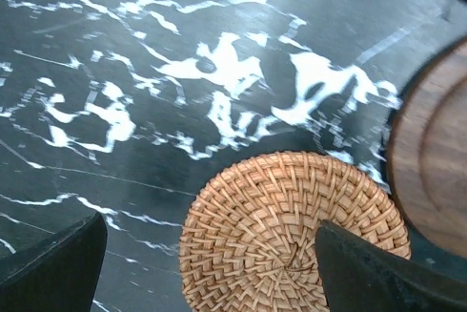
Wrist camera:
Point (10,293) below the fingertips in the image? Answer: Yes.
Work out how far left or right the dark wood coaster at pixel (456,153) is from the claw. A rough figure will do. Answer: Around 9cm to the right.
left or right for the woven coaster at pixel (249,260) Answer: The answer is right.
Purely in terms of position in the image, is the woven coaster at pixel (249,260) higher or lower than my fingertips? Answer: In the image, the woven coaster at pixel (249,260) appears lower than the fingertips.
